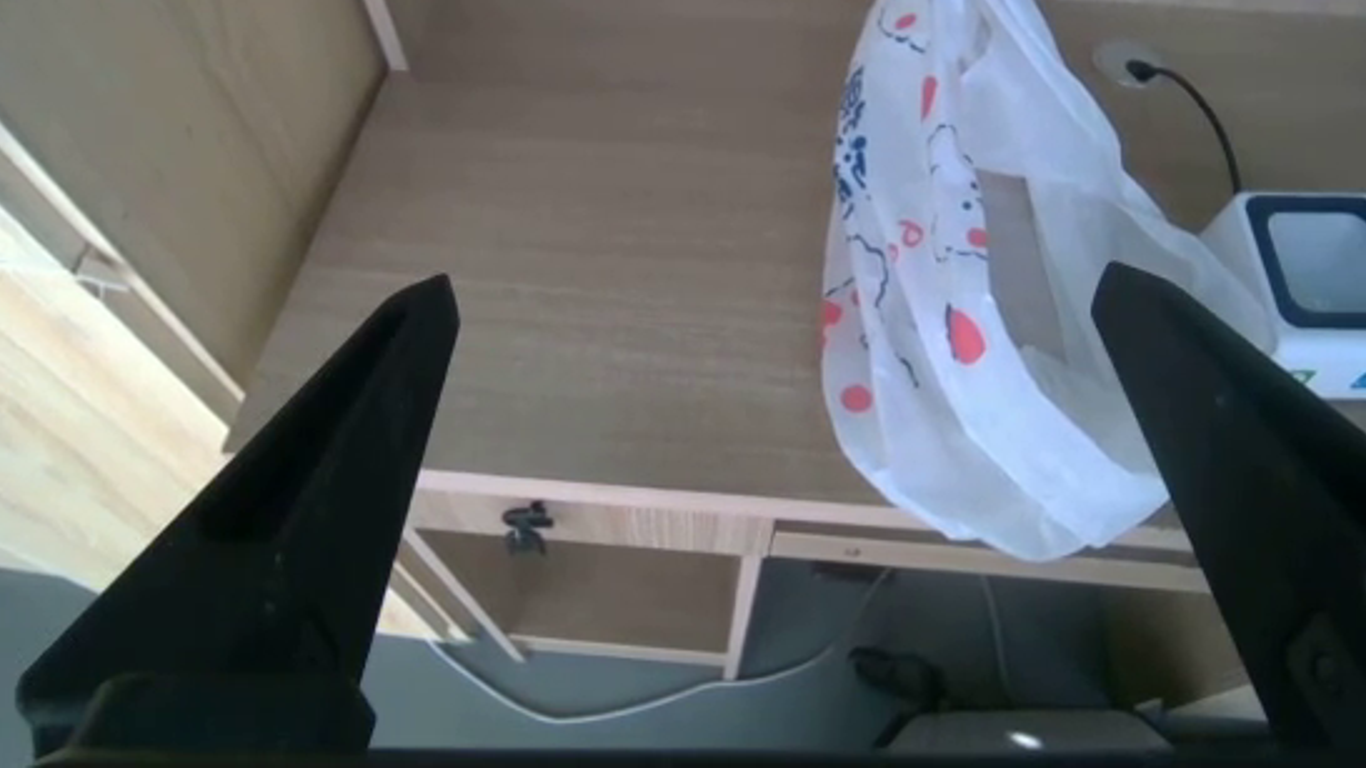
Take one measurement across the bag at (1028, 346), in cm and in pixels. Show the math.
Physical size ≈ 27.4 cm
Opposite edges: (845, 89), (1148, 515)
Apparent size = sqrt((1148 - 845)^2 + (515 - 89)^2) = 523 px
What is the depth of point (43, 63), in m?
0.345
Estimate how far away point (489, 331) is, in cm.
49.2
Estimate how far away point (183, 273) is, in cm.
44.5
